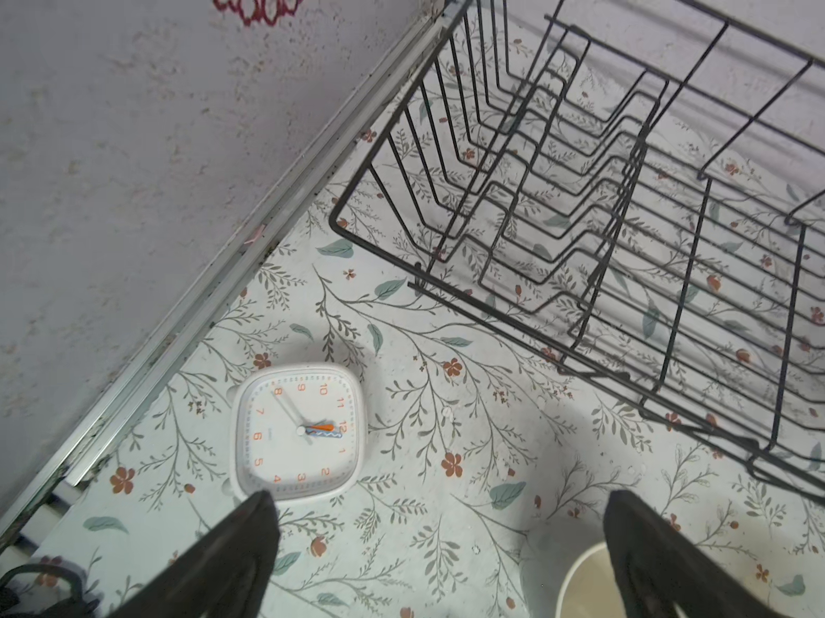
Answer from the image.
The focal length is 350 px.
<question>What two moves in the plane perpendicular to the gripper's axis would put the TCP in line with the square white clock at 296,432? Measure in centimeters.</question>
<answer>left: 10.8 cm, down: 9.4 cm</answer>
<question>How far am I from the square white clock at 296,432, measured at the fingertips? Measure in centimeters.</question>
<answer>18.7 cm</answer>
